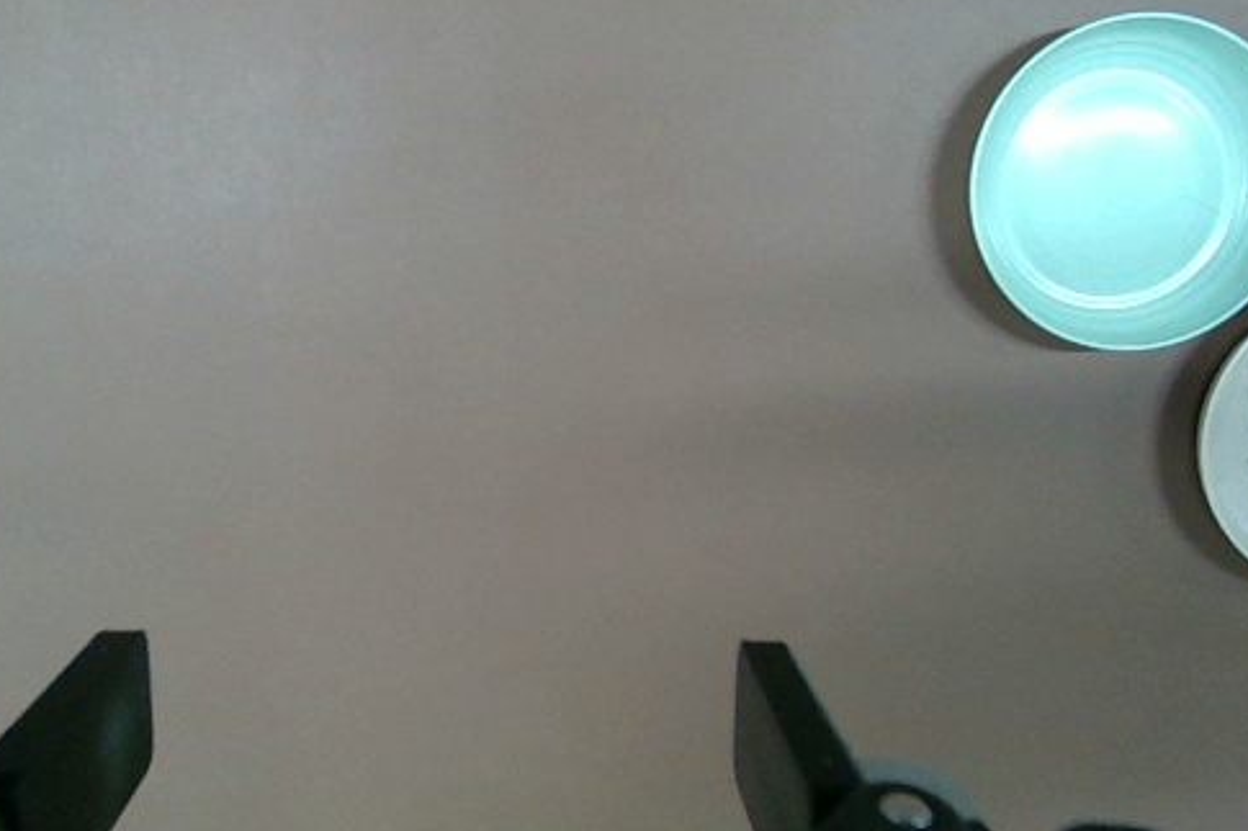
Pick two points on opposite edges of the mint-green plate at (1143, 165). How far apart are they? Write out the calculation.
Actual span: about 19.8 cm
Opposite edges: (1139, 14), (1139, 348)
Apparent span = 348 - 14 = 334 px
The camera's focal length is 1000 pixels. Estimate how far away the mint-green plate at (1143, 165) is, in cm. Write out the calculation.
Distance = focal length * actual span / apparent span = 1000 * 19.8 / 334 = 59.3 cm
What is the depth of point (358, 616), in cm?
65.0
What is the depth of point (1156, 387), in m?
0.62
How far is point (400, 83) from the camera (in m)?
0.61
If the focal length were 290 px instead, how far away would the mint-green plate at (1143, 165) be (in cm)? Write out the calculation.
Distance = focal length * actual span / apparent span = 290 * 19.8 / 334 = 17.2 cm
